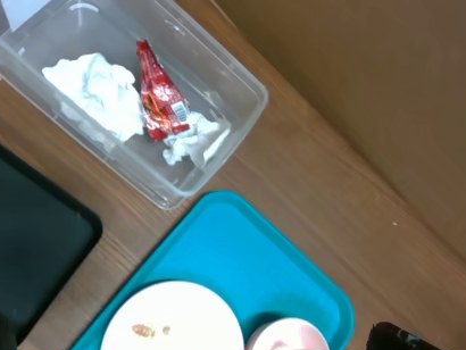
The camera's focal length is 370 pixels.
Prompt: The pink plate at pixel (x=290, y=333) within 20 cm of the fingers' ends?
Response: No.

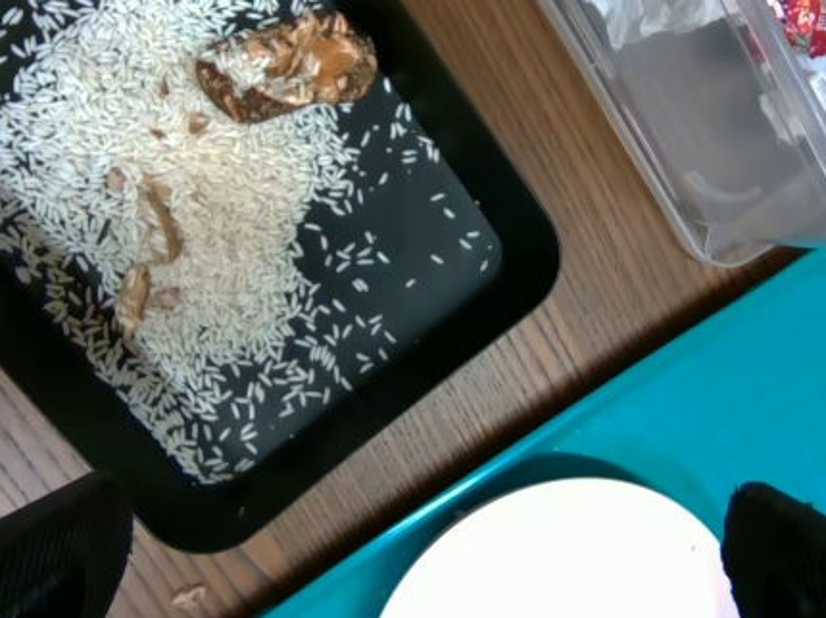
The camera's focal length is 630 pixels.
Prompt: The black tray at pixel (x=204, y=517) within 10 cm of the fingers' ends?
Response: No.

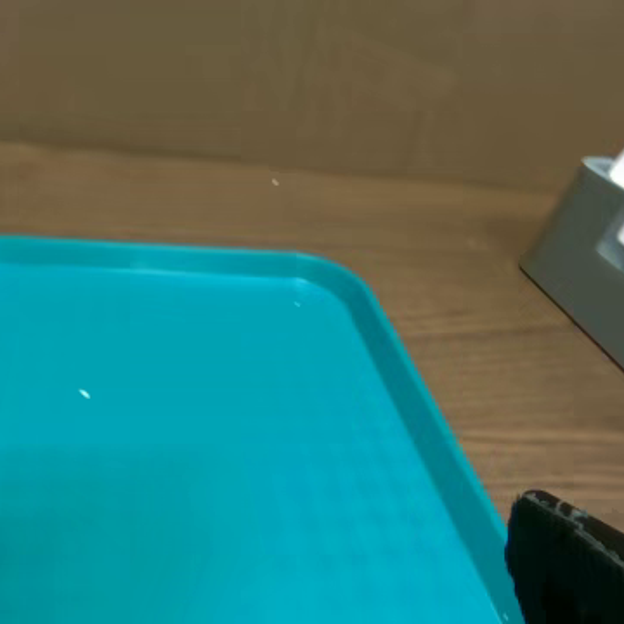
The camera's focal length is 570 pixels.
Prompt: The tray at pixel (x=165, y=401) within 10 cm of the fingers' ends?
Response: No.

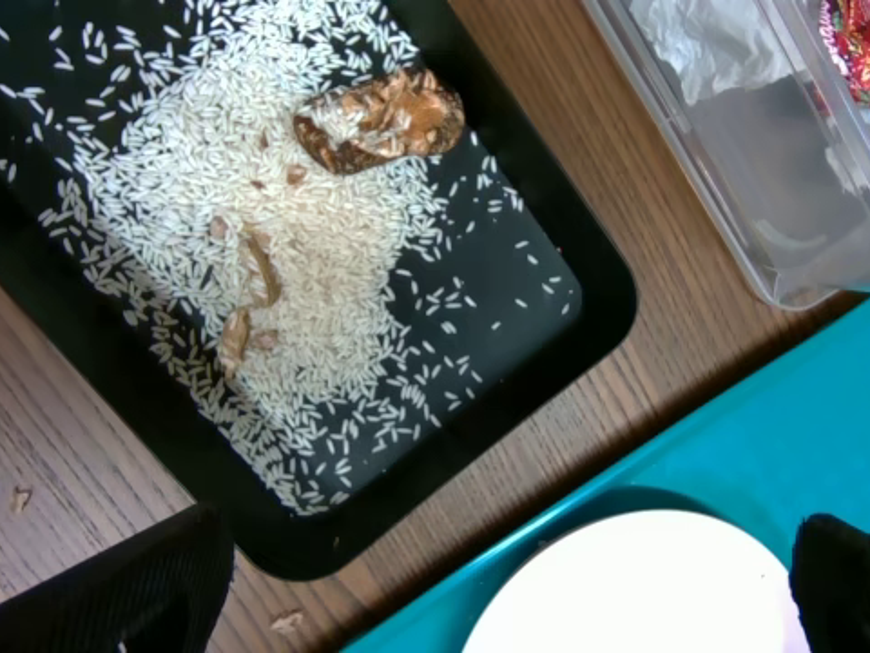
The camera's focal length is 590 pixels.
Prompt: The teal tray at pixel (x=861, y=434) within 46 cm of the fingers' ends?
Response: Yes.

